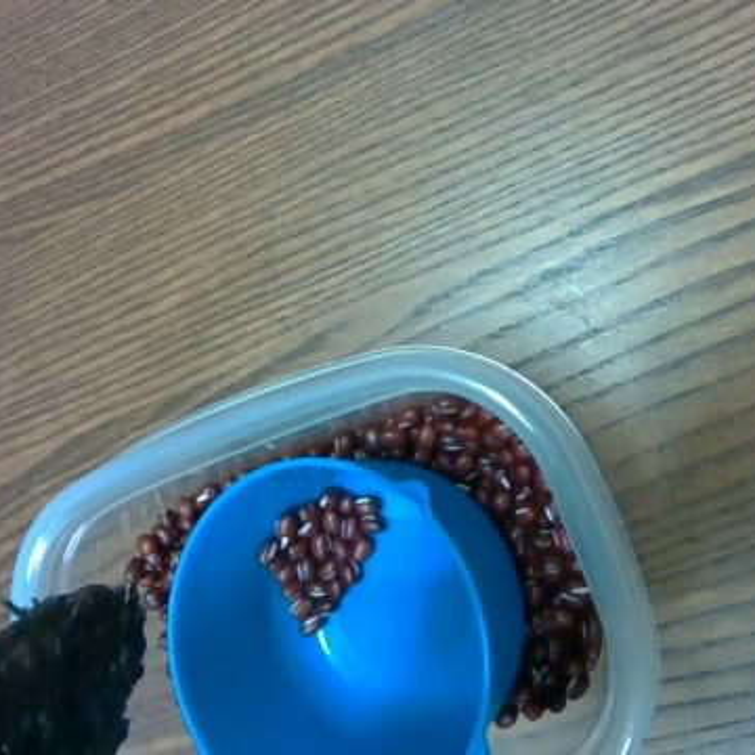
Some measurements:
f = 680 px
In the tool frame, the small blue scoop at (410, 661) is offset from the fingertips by 2.0 cm left, 8.6 cm down and 7.2 cm forward.
